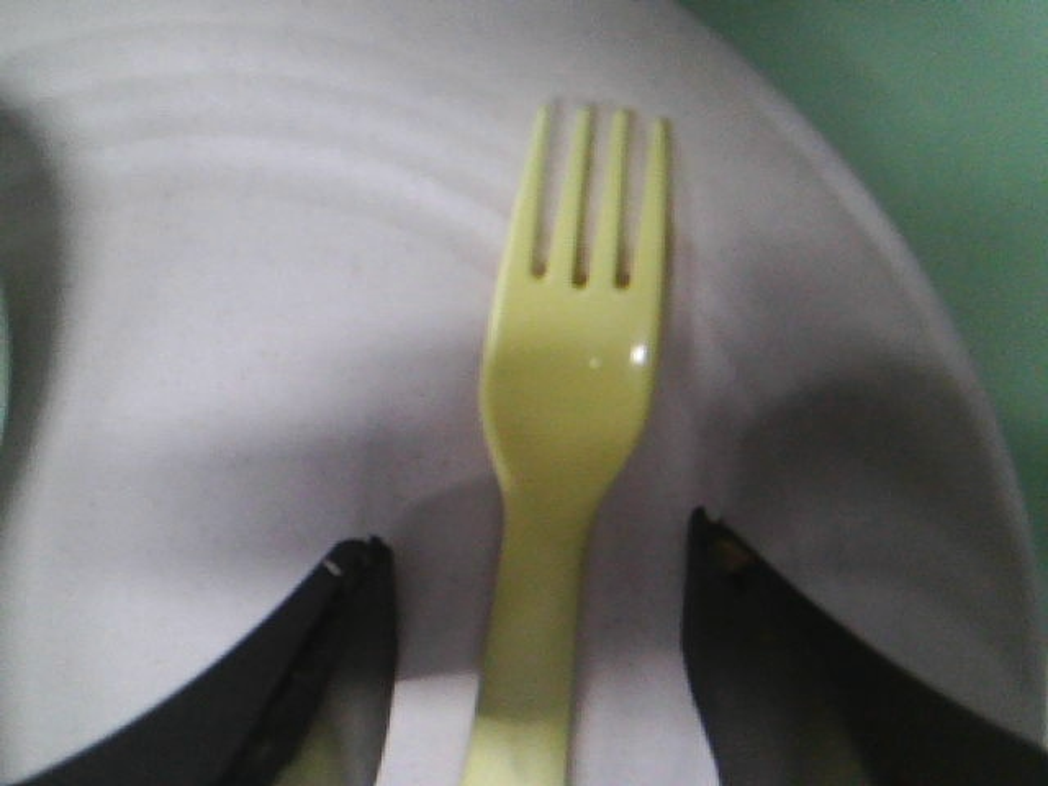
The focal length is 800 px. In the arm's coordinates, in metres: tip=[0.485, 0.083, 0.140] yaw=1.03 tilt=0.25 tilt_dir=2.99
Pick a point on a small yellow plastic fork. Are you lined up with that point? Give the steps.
Small yellow plastic fork: pixel (573, 331)
Spot straight below the gripper: (543, 578)
Offset right in the image ≈ 0.006 m
Offset up in the image ≈ 0.037 m
Image right, in the arm's axes = (cos(yaw), sin(yaw)) = (cos(1.03), sin(1.03)) = (0.515, 0.857)
Image up, in the arm's axes = (-sin(yaw), cos(yaw)) = (-0.857, 0.515)
Move = offset right * image right + offset up * image up = 0.006 * (0.515, 0.857) + 0.037 * (-0.857, 0.515) = (-0.029, 0.024) m
Goal = tip + move = (0.485, 0.083) + (-0.029, 0.024) = (0.456, 0.107) m
Distance to move = sqrt((-0.029)^2 + 0.024^2) = 0.038 m
Lined up (within 0.02 m)? 0.038 >= 0.02, so no
